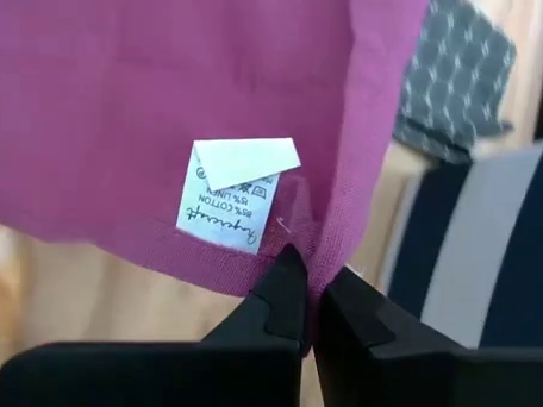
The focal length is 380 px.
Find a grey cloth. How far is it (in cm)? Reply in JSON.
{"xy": [462, 61], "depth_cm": 45.1}
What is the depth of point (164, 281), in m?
0.319
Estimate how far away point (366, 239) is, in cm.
40.4
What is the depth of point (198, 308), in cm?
33.0
